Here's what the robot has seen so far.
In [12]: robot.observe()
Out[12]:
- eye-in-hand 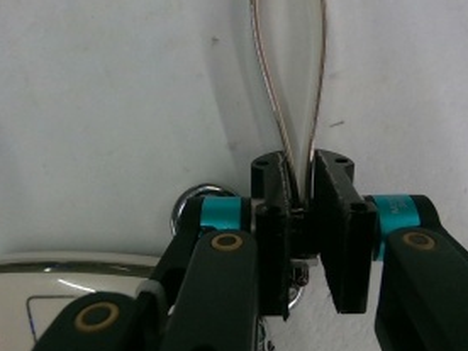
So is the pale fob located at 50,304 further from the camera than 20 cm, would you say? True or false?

false

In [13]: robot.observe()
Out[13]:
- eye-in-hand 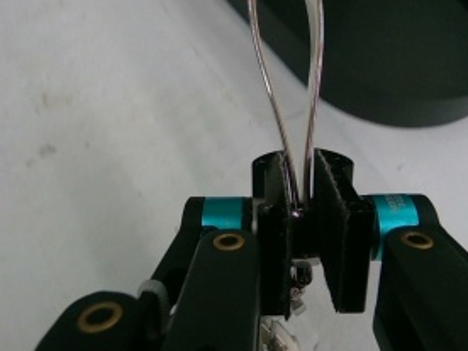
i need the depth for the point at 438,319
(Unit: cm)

4.6 cm

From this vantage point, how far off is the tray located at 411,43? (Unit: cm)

22.1 cm

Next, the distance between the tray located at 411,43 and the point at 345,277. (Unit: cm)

20.2 cm

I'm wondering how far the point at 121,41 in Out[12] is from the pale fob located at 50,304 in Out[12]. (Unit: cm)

7.8 cm

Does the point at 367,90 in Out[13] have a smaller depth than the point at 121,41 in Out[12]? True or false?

false

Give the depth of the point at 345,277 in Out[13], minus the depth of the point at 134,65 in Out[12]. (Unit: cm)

-3.8 cm

